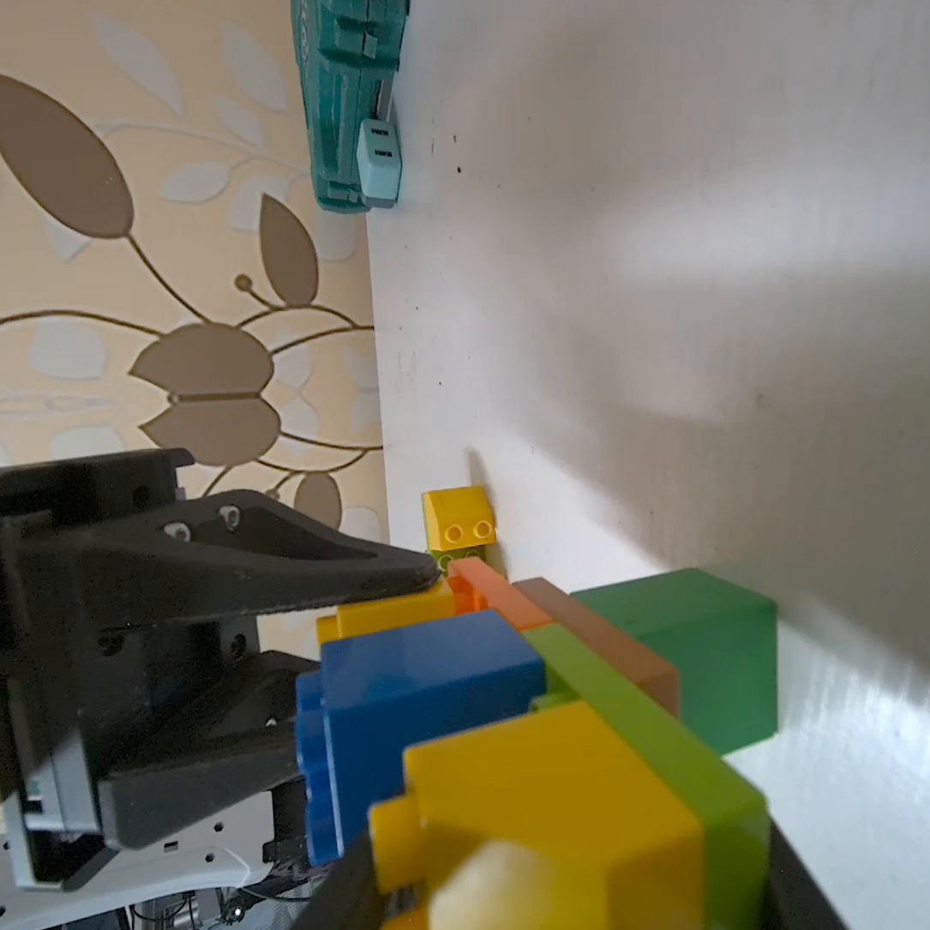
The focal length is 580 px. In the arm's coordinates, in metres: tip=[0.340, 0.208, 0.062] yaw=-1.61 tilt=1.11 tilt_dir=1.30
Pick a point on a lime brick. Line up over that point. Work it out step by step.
Lime brick: pixel (654, 729)
Where the gripper would land: (816, 719)
Error right in the image ~ 0.013 m, ignoring height (the point only appears left of the landing spot because of the viewpoint)
Error up in the image ~ 0.024 m
Image right, in the arm's axes = (cos(yaw), sin(yaw)) = (cos(-1.61), sin(-1.61)) = (-0.039, -0.999)
Image up, in the arm's axes = (-sin(yaw), cos(yaw)) = (0.999, -0.039)
Move = error right * image right + error up * image up = 0.013 * (-0.039, -0.999) + 0.024 * (0.999, -0.039) = (0.023, -0.014) m
New position = tip + move = (0.340, 0.208) + (0.023, -0.014) = (0.363, 0.194) m
Length of the move = sqrt(0.023**2 + (-0.014)**2) = 0.027 m
Lined up to begin with (within 0.02 m)? 0.027 >= 0.02, so no
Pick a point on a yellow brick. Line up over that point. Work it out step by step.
Yellow brick: pixel (546, 826)
Where the gripper would land: (816, 719)
Error right in the image ~ 0.021 m, ignoring height (the point only appears left of the landing spot because of the viewpoint)
Error up in the image ~ 0.022 m, ignoring height (the point only appears below the landing spot because of the viewpoint)
Image right, in the arm's axes = (cos(yaw), sin(yaw)) = (cos(-1.61), sin(-1.61)) = (-0.039, -0.999)
Image up, in the arm's axes = (-sin(yaw), cos(yaw)) = (0.999, -0.039)
Move = error right * image right + error up * image up = 0.021 * (-0.039, -0.999) + 0.022 * (0.999, -0.039) = (0.021, -0.022) m
New position = tip + move = (0.340, 0.208) + (0.021, -0.022) = (0.361, 0.186) m
Length of the move = sqrt(0.021**2 + (-0.022)**2) = 0.030 m
Lined up to begin with (within 0.02 m)? 0.030 >= 0.02, so no
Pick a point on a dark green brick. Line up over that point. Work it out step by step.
Dark green brick: pixel (699, 649)
Where the gripper would land: (816, 719)
Error right in the image ~ -0.016 m
Error up in the image ~ 0.011 m
Image right, in the arm's axes = (cos(yaw), sin(yaw)) = (cos(-1.61), sin(-1.61)) = (-0.039, -0.999)
Image up, in the arm's axes = (-sin(yaw), cos(yaw)) = (0.999, -0.039)
Move = error right * image right + error up * image up = -0.016 * (-0.039, -0.999) + 0.011 * (0.999, -0.039) = (0.012, 0.016) m
New position = tip + move = (0.340, 0.208) + (0.012, 0.016) = (0.352, 0.224) m
Length of the move = sqrt(0.012**2 + 0.016**2) = 0.02000 m
Lined up to begin with (within 0.02 m)? 0.02000 >= 0.02, so no
